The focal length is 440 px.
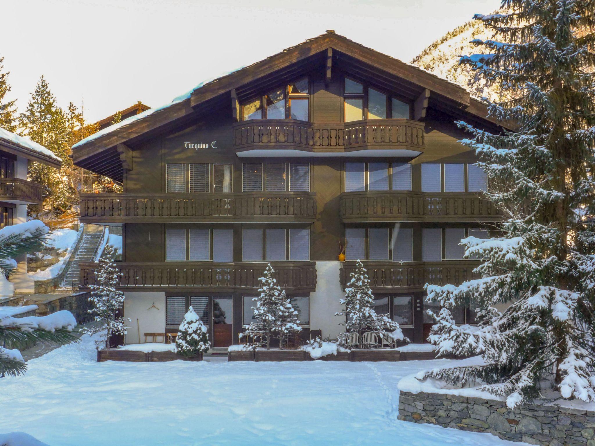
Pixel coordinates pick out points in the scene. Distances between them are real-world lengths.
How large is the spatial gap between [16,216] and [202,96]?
60.3 feet

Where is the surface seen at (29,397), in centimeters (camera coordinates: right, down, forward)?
(-810, 527, 1336)

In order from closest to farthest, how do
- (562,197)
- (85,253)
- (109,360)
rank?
(562,197)
(109,360)
(85,253)

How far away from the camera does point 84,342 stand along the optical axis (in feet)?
69.8

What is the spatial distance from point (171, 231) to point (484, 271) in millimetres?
13915

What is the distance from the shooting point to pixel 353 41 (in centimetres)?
1916

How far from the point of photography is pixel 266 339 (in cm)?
1917

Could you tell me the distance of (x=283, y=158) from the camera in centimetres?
2027

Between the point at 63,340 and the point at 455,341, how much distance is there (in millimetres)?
9250

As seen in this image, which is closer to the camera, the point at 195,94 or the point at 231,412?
the point at 231,412

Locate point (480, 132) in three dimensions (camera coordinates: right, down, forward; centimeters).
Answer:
(481, -238, 1164)

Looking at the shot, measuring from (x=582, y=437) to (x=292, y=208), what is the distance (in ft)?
40.8

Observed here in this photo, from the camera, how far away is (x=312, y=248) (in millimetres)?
20031

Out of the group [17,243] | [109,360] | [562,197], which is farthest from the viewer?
[109,360]

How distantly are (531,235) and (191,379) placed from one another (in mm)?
11384

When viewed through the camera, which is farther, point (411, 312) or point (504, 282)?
point (411, 312)

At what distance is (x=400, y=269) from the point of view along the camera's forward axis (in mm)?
19000

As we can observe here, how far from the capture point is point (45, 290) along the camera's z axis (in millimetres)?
28391

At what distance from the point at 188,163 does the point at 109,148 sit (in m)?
3.46

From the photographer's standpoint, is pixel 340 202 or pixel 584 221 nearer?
pixel 584 221

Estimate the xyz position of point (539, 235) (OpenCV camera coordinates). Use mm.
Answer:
(5758, 301, 10539)

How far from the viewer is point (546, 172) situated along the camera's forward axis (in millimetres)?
11008

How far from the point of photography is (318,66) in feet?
66.8
